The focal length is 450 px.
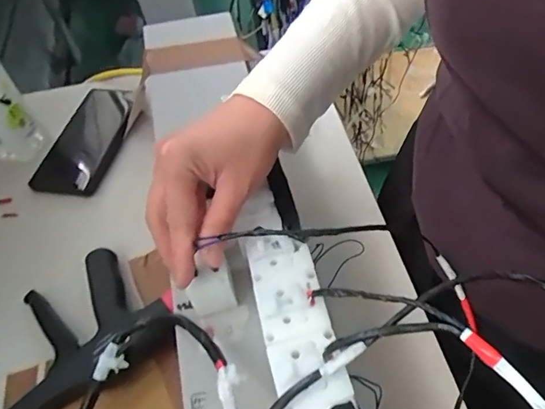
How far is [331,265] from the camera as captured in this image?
0.426 metres

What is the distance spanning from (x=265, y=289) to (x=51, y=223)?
0.328 m

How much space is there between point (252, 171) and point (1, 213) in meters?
0.362

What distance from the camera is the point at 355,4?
33.9 centimetres

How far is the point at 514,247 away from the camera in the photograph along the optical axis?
32.7 cm

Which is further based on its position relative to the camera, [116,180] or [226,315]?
[116,180]

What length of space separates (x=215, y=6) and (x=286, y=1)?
185 millimetres

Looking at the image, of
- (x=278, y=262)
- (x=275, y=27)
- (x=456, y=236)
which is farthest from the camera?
(x=275, y=27)

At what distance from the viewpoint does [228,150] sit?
0.302 m

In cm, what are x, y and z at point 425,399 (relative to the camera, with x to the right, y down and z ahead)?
(13.2, 16.7, 36.6)

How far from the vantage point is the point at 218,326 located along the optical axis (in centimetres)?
34.3

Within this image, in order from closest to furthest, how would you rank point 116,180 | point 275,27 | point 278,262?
point 278,262
point 116,180
point 275,27

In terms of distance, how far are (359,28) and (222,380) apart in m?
0.267

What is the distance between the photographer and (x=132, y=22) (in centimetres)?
253.2

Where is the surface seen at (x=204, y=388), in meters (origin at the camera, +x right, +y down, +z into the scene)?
(-0.046, 0.128, 0.315)

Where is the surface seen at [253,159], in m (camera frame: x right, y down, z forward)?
(-0.012, -0.030, 0.308)

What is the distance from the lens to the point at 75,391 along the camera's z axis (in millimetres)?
381

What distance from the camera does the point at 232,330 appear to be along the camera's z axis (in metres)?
0.340

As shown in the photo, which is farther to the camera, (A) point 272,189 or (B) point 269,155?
(A) point 272,189

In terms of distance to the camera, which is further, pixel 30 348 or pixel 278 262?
pixel 30 348

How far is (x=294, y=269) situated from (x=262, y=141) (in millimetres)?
93

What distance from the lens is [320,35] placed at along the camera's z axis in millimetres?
333

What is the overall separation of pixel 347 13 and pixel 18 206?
1.391 feet
